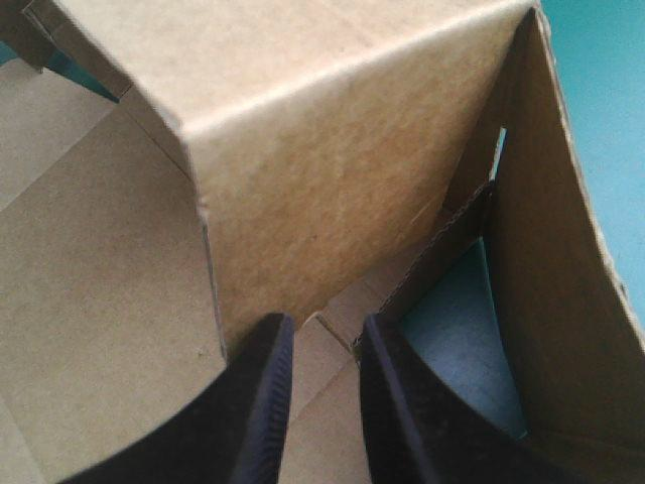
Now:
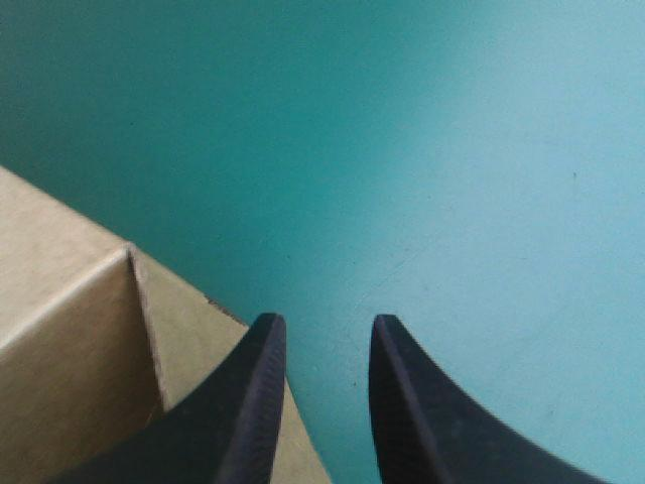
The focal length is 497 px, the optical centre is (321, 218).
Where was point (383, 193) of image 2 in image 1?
[629, 102]
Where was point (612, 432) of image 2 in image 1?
out of view
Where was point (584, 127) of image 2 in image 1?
out of view
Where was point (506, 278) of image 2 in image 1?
out of view
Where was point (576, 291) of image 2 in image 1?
out of view
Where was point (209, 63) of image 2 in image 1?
out of view
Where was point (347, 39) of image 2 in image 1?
out of view
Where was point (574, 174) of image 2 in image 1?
out of view
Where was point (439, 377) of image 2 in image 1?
on the gripper
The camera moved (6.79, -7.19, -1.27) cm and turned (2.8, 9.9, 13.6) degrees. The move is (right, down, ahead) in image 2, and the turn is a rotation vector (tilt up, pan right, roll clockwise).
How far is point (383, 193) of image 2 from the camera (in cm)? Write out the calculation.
In image 1: (629, 102)
Lens distortion: small
With the camera's turn undone = (629, 102) rotated by (-2.8, -9.9, -13.6) degrees = (490, 82)
Shift in y = 82 - 193 = -111 px
Pixels from centre = 82 - 218 = -136 px
Depth = (focal length · move down - pixels from centre · move ahead) / shift = (497 · (-7.19) - (-136) · (-1.27)) / (-111) = (-3573.43 - 172.72) / (-111) = -3746.15 / (-111) = 33.7 cm
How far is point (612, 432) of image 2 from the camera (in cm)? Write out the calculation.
In image 1: out of view, so can't triangulate
Estimated depth ≈ 27.1 cm
